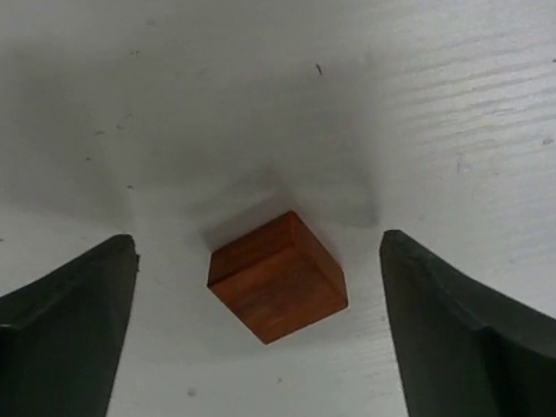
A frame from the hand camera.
**Question:** Straight-line distance, gripper fingertips to the dark brown block, in meters? Round it.
**Answer:** about 0.01 m

